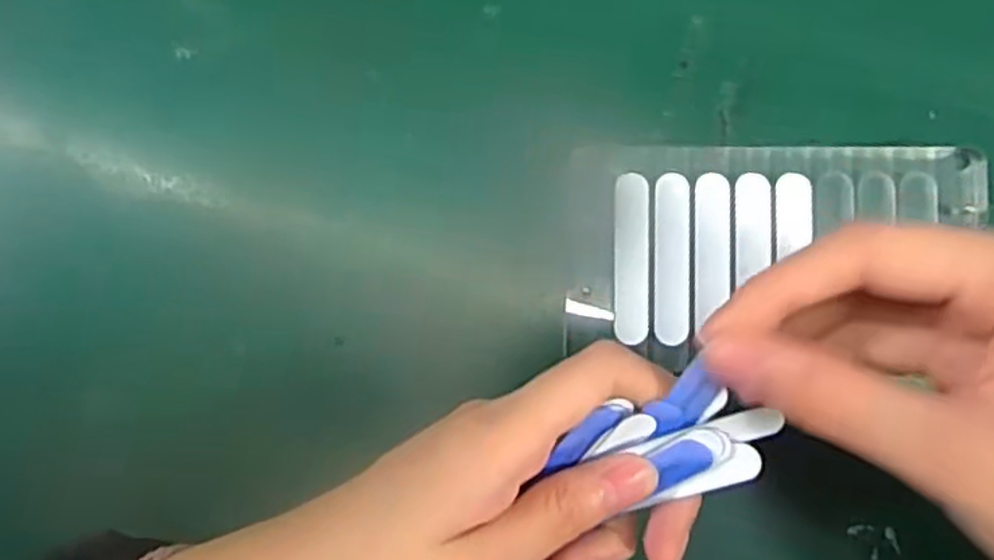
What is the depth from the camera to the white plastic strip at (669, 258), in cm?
23.5
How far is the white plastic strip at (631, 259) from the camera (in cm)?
23.7
